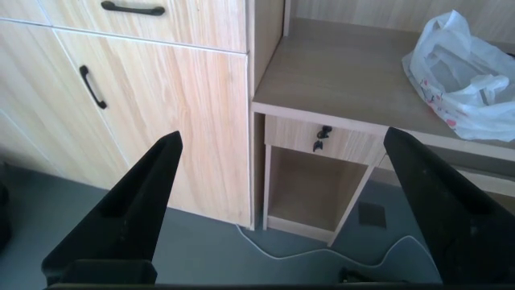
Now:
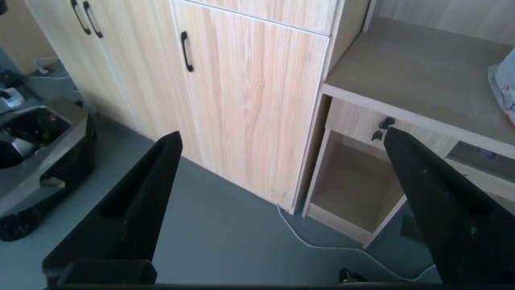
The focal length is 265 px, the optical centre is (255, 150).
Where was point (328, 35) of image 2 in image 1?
[246, 53]
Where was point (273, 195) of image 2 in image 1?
[229, 216]
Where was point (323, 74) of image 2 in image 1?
[249, 93]
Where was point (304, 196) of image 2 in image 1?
[261, 211]
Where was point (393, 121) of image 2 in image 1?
[329, 129]
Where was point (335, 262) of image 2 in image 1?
[305, 268]
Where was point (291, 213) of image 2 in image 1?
[252, 229]
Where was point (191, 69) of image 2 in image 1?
[103, 105]
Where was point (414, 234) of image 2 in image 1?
[371, 220]
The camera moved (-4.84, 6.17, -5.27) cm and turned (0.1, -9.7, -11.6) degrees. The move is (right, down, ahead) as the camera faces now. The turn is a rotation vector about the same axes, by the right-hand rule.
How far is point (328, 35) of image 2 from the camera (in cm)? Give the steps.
In image 1: (246, 53)
Lens distortion: small
With the camera's turn undone = (246, 53) rotated by (-0.1, 9.7, 11.6) degrees = (311, 57)
Parallax in y = 57 - 35 = 22 px
Pixels from centre = 57 - 150 = -93 px
Depth = (focal length × move down - pixels from centre × move ahead) / parallax = (265 × 6.17 - (-93) × (-5.27)) / 22 = (1635.05 - 490.11) / 22 = 1144.94 / 22 = 52.0 cm
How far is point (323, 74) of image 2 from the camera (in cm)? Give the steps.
In image 1: (249, 93)
Lens distortion: small
With the camera's turn undone = (249, 93) rotated by (-0.1, 9.7, 11.6) degrees = (306, 97)
Parallax in y = 97 - 74 = 23 px
Pixels from centre = 97 - 150 = -53 px
Depth = (focal length × move down - pixels from centre × move ahead) / parallax = (265 × 6.17 - (-53) × (-5.27)) / 23 = (1635.05 - 279.31) / 23 = 1355.74 / 23 = 58.9 cm
